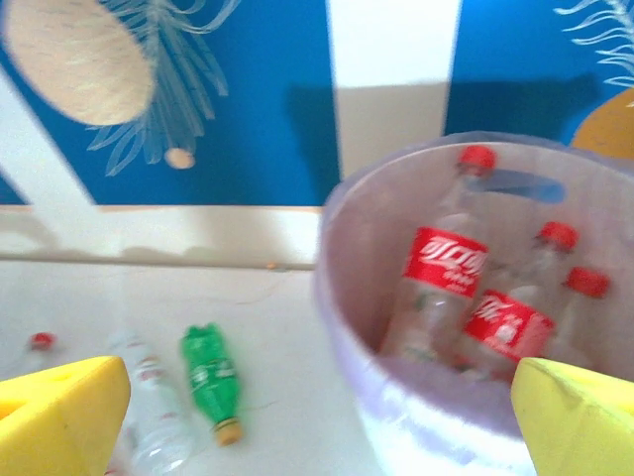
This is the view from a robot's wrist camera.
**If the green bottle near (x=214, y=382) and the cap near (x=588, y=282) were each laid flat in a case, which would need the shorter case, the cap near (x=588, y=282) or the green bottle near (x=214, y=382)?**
the cap

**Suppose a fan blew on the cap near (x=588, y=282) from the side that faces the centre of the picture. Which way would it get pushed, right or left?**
right

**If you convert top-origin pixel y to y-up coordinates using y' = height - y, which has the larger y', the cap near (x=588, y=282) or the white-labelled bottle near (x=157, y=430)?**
the cap

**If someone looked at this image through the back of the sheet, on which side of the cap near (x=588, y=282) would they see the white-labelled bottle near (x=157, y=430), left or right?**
right

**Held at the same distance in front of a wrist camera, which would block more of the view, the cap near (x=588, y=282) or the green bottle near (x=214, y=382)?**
the green bottle

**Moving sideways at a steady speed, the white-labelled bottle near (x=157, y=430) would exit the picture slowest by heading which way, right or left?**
right

